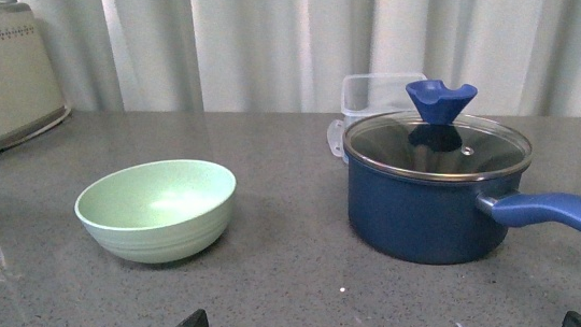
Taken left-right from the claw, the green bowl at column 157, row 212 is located 195 millimetres to the left.
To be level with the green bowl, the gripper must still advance 306 millimetres.
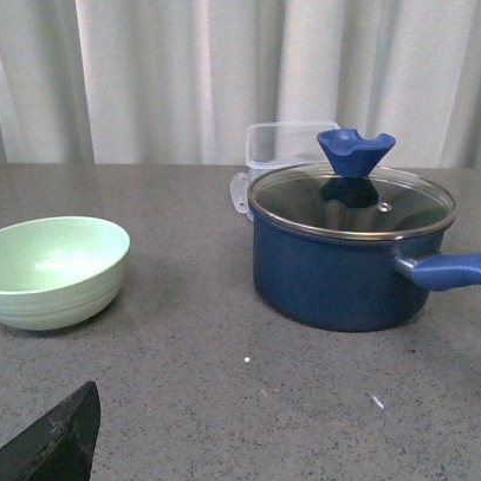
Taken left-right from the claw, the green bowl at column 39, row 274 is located 197 millimetres to the left.
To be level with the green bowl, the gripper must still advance 304 millimetres.
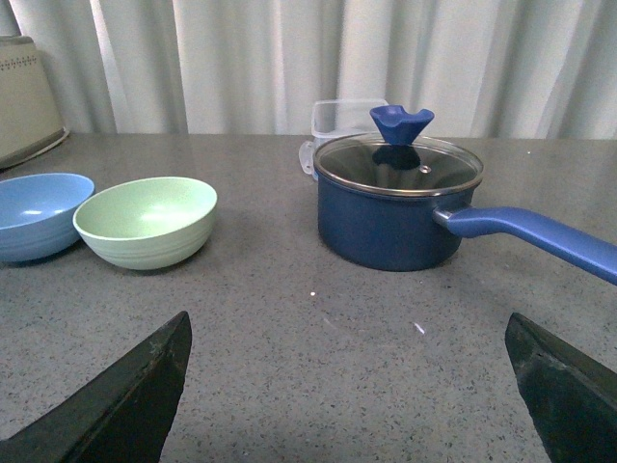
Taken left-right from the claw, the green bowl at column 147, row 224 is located 193 millimetres to the left.
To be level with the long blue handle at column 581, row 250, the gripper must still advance 129 millimetres.
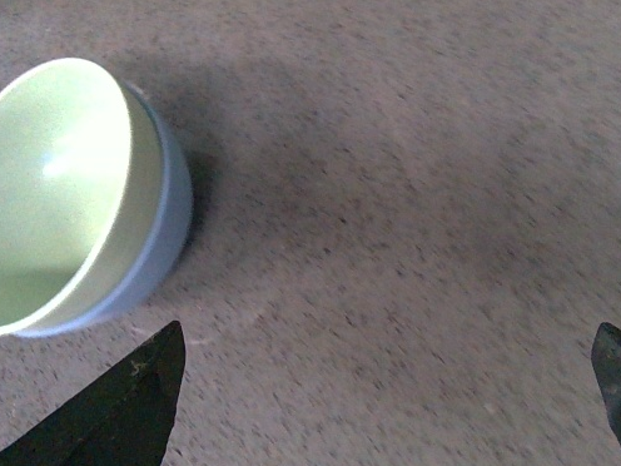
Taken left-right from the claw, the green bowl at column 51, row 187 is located 176 millimetres to the left.
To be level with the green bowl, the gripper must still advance 186 millimetres.
